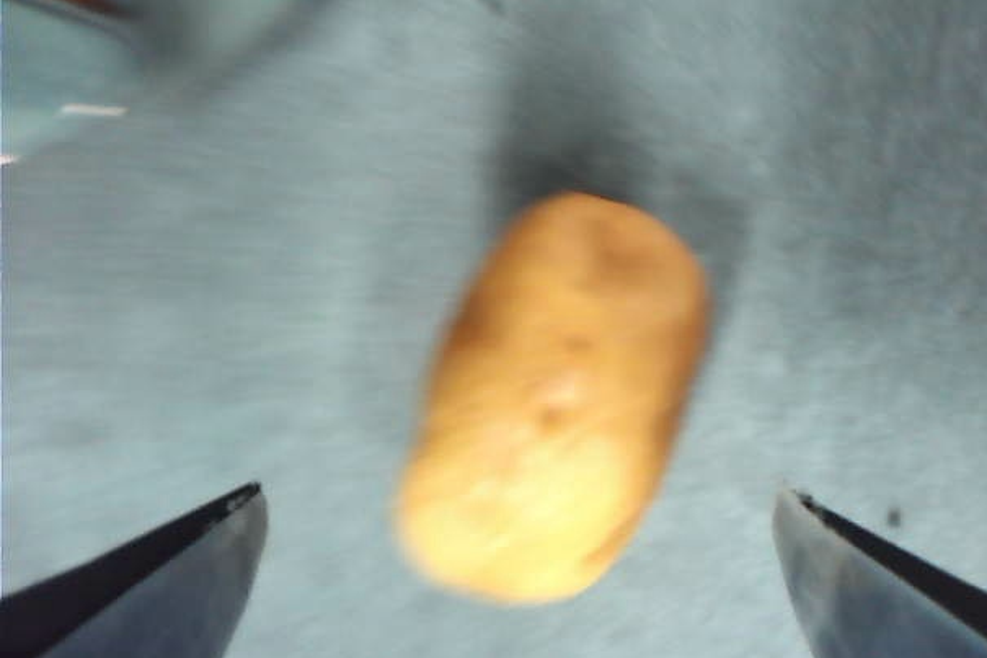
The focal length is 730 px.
- Along the approach vector, what's the offset from the TCP to the potato at [558, 400]? Measure in millimeters. Return JSON.
- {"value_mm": 20}
- Lining up with the potato at [558, 400] — what's the left/right and up/down move for the gripper? Measure in millimeters. Return JSON. Use signs: + is left and down.
- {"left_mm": -5, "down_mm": -12}
